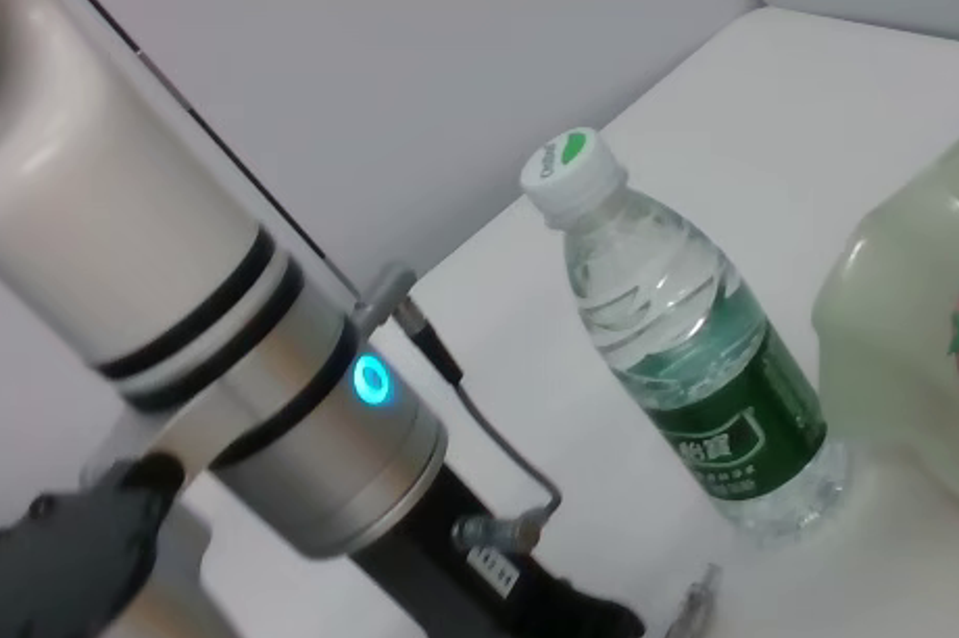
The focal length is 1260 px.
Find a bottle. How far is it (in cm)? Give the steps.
Location: (697, 376)
Edges: (618, 377), (747, 285)
Size in the image = √((747 − 618)² + (377 − 285)²) = 158 px
Actual size ≈ 5.7 cm
Distance = focal length × actual size / size in the image = 1260 × 5.7 / 158 = 45.5 cm
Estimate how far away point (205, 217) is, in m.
0.318
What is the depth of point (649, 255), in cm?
43.6
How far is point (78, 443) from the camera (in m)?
0.823
